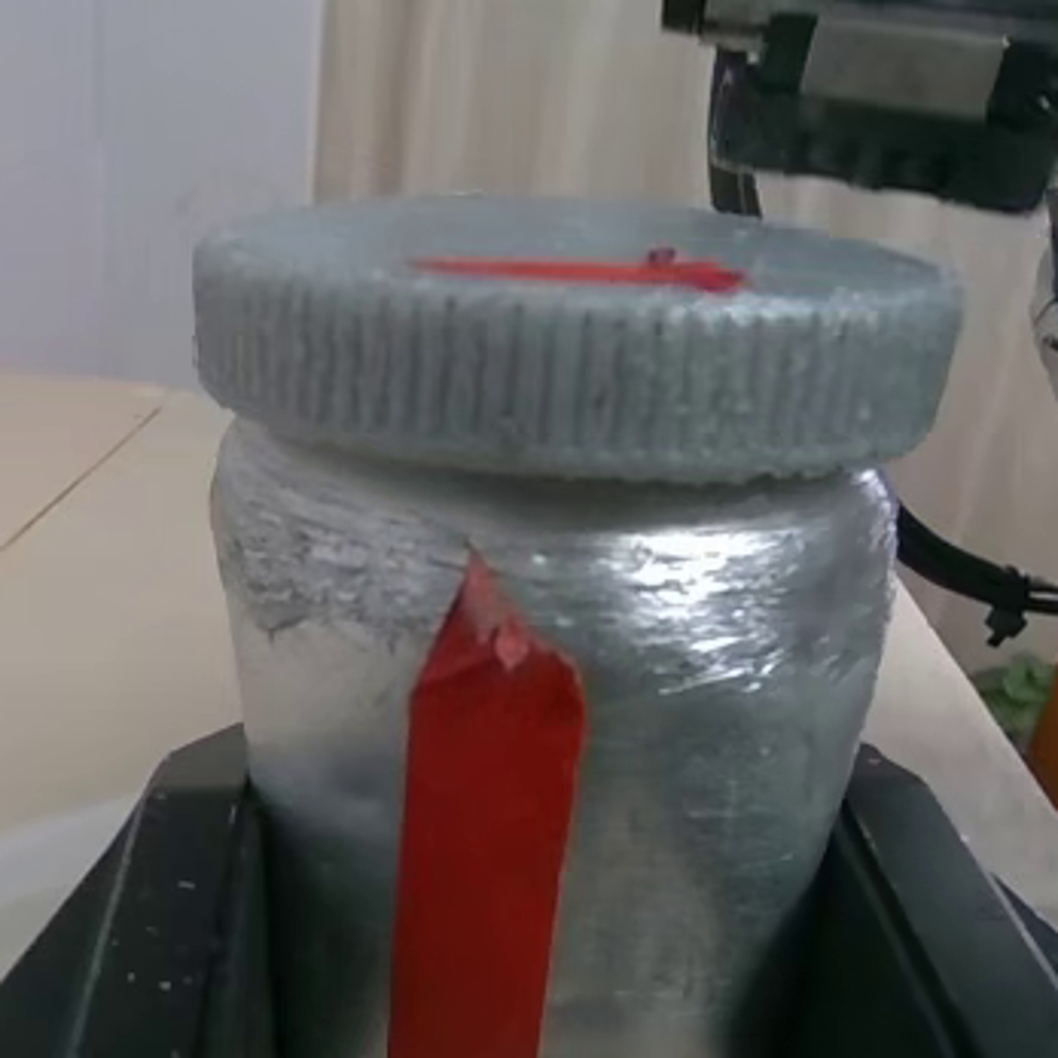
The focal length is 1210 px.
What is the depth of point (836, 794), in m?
0.07
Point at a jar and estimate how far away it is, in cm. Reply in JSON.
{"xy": [547, 955], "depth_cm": 6.6}
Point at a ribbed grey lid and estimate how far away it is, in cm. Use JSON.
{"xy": [577, 324], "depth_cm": 5.7}
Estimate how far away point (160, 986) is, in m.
0.06
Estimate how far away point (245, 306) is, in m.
0.06
